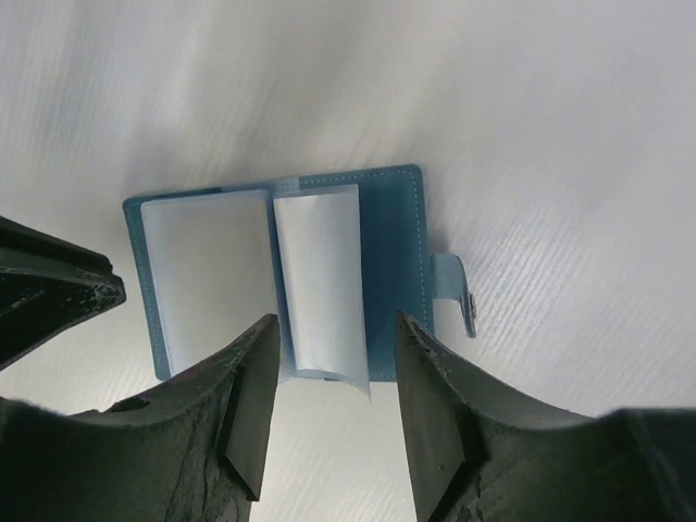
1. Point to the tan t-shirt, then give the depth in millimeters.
Can't see any tan t-shirt
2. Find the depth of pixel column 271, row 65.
201 mm
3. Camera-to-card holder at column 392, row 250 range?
201 mm
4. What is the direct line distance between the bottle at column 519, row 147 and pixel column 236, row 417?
Bottle not visible
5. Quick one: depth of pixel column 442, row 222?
201 mm
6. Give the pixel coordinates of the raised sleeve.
column 321, row 283
